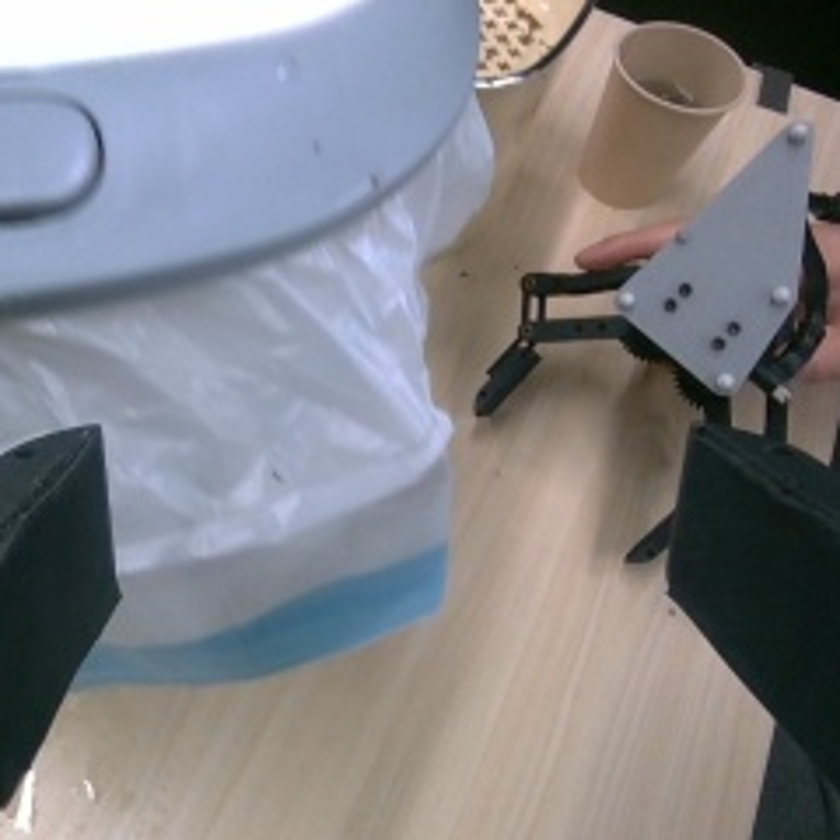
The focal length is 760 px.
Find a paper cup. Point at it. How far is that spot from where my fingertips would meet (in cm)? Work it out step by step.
Where the fingertips would meet: pixel (383, 470), depth: about 11.4 cm
Paper cup: pixel (677, 78), depth: about 43.7 cm
Ahead = object depth - fingertip depth = 43.7 - 11.4 = 32.3 cm
Right of the fingertips: about 19.8 cm
Down from the fingertips: about -20.5 cm
Distance = sqrt(ahead^2 + right^2 + down^2) = sqrt(32.3^2 + 19.8^2 + (-20.5)^2) = 43.1 cm
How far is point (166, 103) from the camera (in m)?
0.115
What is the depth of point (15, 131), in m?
0.109
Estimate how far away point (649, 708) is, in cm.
32.2
